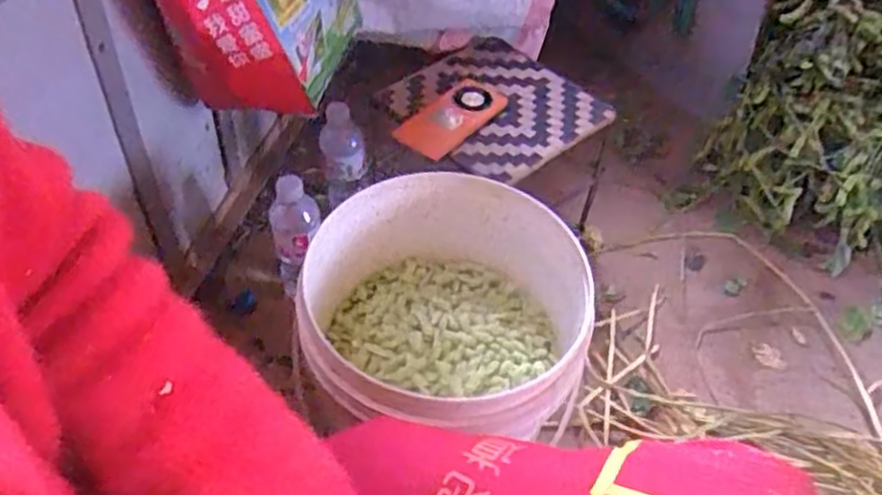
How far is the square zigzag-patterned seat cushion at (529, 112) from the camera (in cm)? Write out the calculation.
Edge pixels: (374, 95), (616, 115)
True span ≈ 32.6 cm
Apparent span = √((616 − 374)² + (115 − 95)²) = 243 px
Focal length ≈ 730 px
Depth = focal length × true span ÷ apparent span = 730 × 32.6 ÷ 243 = 97.9 cm
